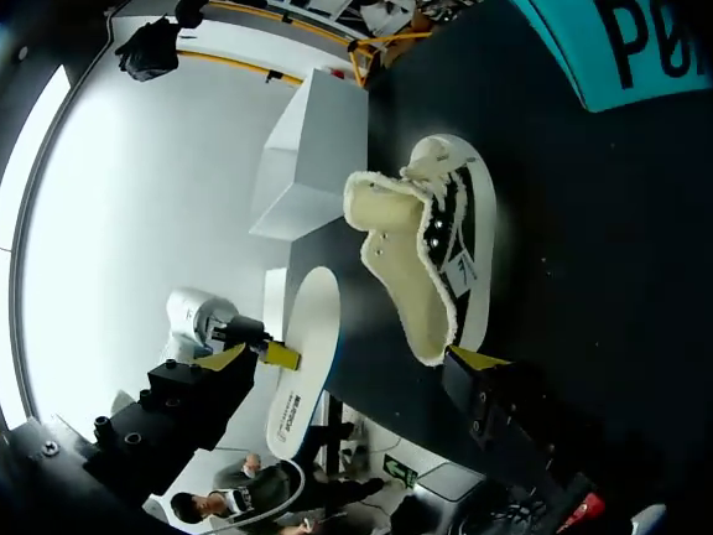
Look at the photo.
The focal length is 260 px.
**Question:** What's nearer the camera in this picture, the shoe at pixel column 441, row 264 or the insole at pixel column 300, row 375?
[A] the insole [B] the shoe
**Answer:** B

